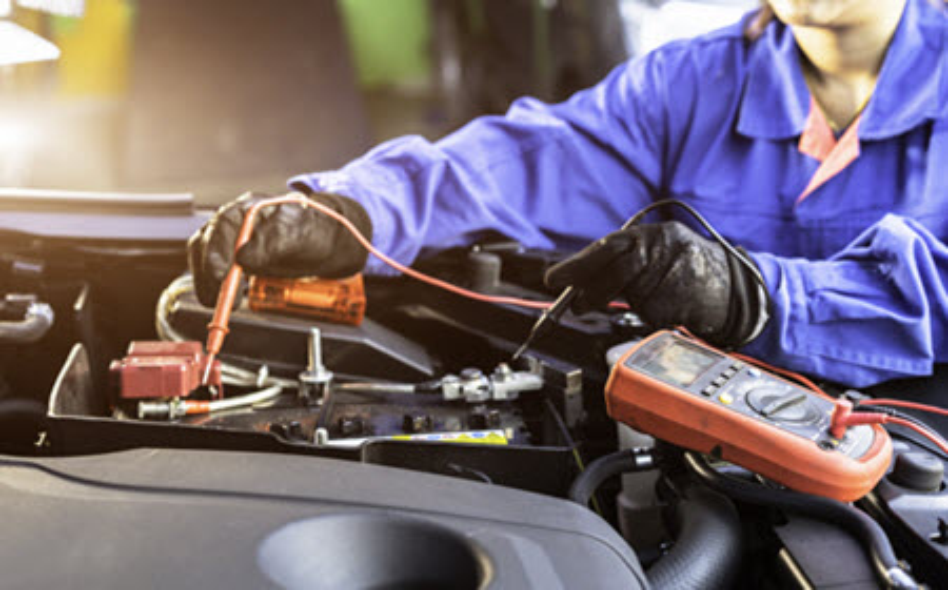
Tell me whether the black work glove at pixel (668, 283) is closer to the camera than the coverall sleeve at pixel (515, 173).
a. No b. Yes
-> b
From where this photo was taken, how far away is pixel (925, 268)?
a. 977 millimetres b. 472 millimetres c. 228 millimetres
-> a
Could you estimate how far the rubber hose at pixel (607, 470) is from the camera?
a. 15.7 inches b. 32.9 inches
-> b
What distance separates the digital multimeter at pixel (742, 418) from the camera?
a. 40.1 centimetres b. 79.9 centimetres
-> b
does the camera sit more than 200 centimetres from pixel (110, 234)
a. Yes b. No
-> b
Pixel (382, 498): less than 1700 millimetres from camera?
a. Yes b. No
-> a
